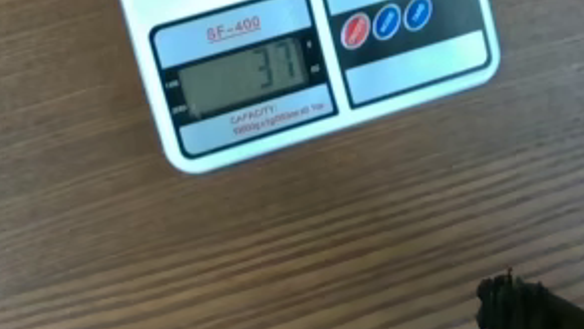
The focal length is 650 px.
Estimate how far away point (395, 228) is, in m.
0.29
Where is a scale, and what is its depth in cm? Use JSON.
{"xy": [305, 36], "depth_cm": 26.5}
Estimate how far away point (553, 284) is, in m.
0.29
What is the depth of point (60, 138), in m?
0.27
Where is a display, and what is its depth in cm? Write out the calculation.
Pixel: (252, 72)
Opposite edges: (185, 95), (302, 59)
Size in pixels = sqrt((302 - 185)**2 + (95 - 59)**2) = 122 px
Real size ~ 5.0 cm
Depth = focal length * real size / size in pixels = 650 * 5.0 / 122 = 26.6 cm
